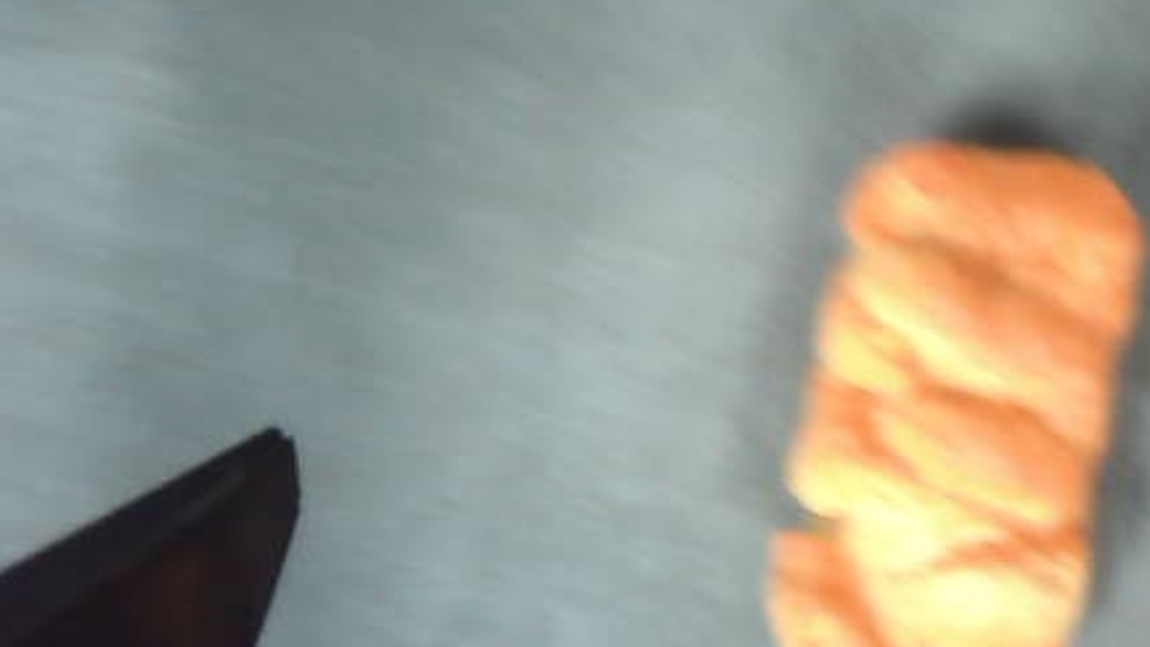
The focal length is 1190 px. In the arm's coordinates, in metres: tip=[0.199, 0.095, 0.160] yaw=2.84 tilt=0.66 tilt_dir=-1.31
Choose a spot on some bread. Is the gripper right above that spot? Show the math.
Bread: at (957, 433)
Spot straight below the gripper: (951, 432)
Error right in the image ≈ 0.001 m
Error up in the image ≈ 0.000 m
Image right, in the arm's axes = (cos(yaw), sin(yaw)) = (cos(2.84), sin(2.84)) = (-0.955, 0.297)
Image up, in the arm's axes = (-sin(yaw), cos(yaw)) = (-0.297, -0.955)
Move = error right × image right + error up × image up = 0.001 × (-0.955, 0.297) + 0.000 × (-0.297, -0.955) = (-0.001, 0.000) m
New position = tip + move = (0.199, 0.095) + (-0.001, 0.000) = (0.198, 0.095) m
Length of the move = √((-0.001)² + 0.000²) = 0.001 m
Lined up (within 0.02 m)? 0.001 < 0.02, so yes
